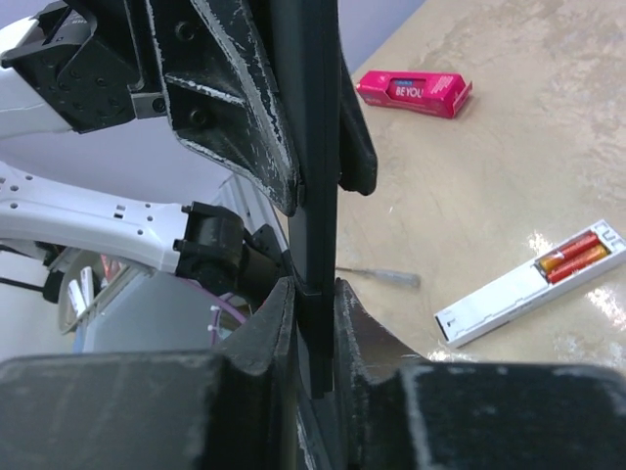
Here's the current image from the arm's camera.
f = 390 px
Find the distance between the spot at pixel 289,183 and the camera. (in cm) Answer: ~10.4 cm
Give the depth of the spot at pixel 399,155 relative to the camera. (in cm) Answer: ~48.4 cm
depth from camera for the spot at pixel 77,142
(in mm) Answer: ~605 mm
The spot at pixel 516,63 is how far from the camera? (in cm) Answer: ~42.9 cm
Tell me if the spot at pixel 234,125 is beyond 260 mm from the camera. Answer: nope
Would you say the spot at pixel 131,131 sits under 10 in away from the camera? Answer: nope
